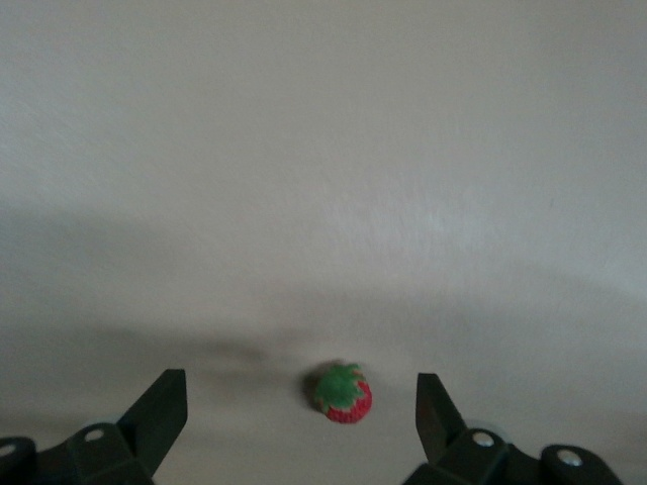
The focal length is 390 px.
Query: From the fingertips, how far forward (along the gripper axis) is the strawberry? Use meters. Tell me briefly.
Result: The strawberry: 0.048 metres.
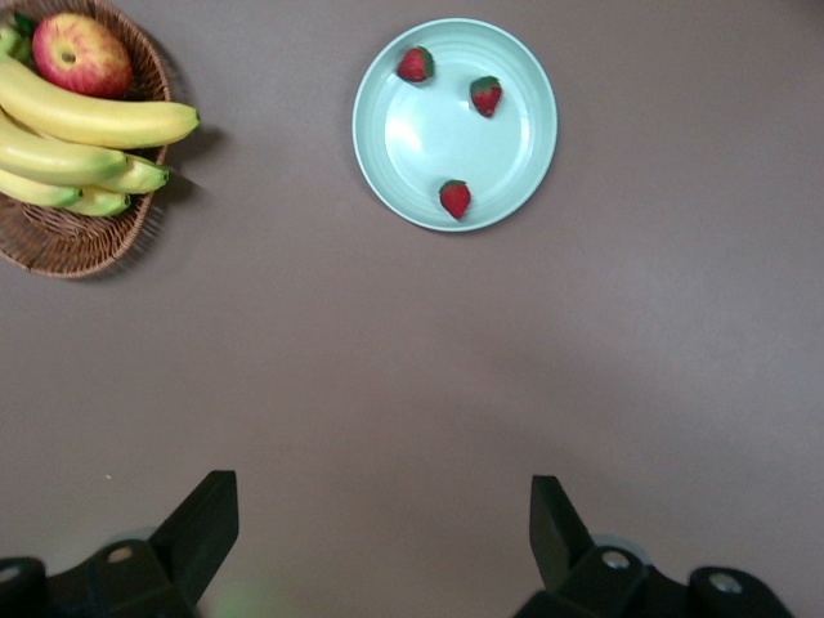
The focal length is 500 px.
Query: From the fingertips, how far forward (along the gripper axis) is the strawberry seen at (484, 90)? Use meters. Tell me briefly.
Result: The strawberry seen at (484, 90): 0.329 metres.
